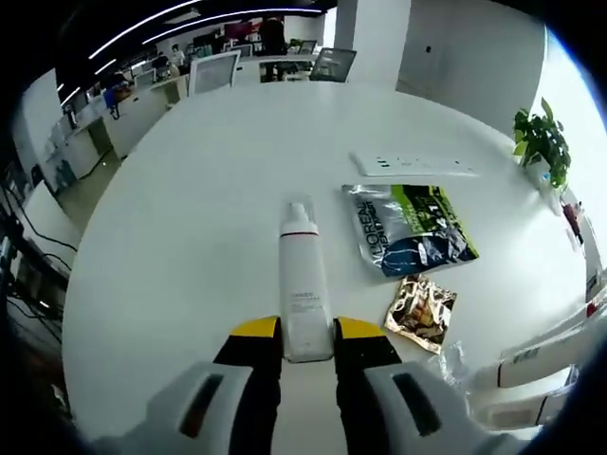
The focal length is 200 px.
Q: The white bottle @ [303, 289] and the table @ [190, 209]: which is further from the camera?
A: The table.
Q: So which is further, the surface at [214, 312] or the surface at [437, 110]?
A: The surface at [437, 110].
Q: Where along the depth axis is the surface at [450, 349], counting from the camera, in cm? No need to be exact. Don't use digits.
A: Twelve centimetres.
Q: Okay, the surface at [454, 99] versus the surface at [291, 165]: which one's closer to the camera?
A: The surface at [291, 165].
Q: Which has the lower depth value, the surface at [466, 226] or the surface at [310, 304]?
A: The surface at [310, 304].
